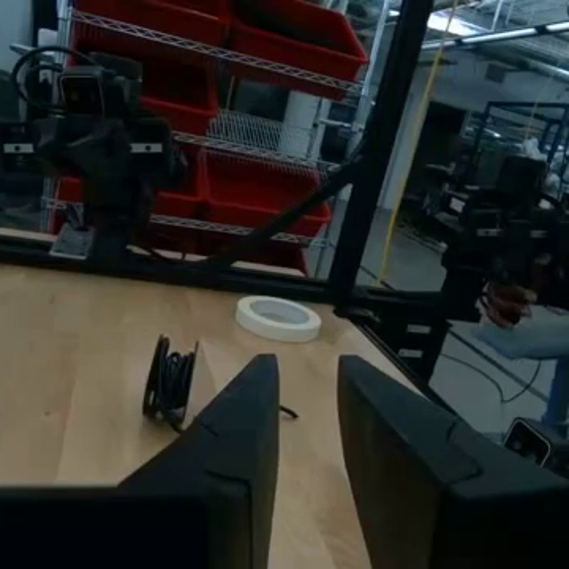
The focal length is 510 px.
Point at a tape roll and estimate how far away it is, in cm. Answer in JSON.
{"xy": [290, 324], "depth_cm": 66.0}
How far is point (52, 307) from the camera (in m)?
0.58
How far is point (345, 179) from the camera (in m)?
0.81
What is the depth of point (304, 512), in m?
0.37
